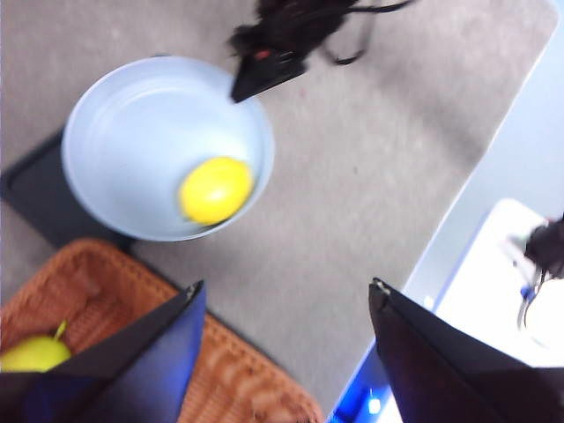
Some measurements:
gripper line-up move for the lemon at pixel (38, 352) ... left by 21.0 cm, then down by 15.7 cm
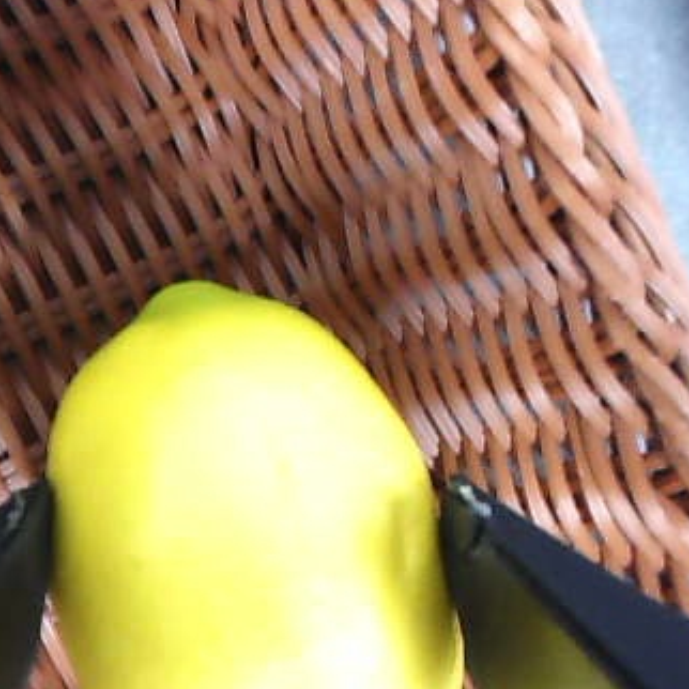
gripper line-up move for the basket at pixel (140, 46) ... left by 1.9 cm, then up by 5.6 cm
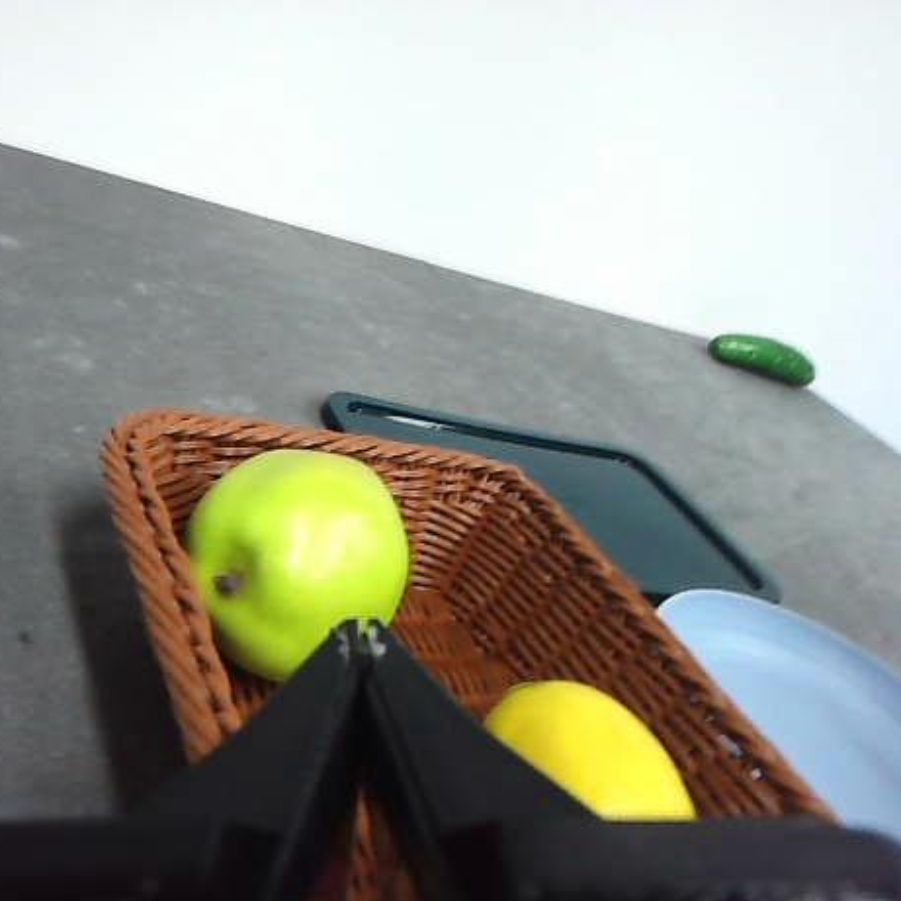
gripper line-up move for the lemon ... right by 6.1 cm, then down by 8.9 cm
